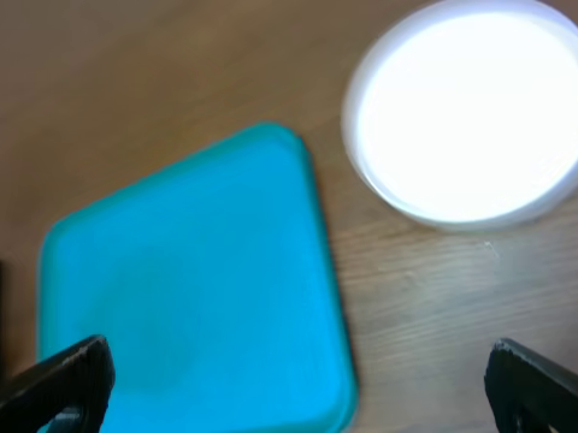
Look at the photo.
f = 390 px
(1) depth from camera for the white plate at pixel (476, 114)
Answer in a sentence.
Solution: The estimated depth of the white plate at pixel (476, 114) from the camera is 12.4 inches.
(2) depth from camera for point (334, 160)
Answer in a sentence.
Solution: The estimated depth of point (334, 160) from the camera is 14.9 inches.
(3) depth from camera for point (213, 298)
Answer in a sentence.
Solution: The estimated depth of point (213, 298) from the camera is 16.1 inches.
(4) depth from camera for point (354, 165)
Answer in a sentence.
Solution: The estimated depth of point (354, 165) from the camera is 14.4 inches.
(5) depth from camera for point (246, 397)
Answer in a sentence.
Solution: The estimated depth of point (246, 397) from the camera is 14.5 inches.
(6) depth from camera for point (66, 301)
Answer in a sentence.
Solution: The estimated depth of point (66, 301) from the camera is 20.6 inches.
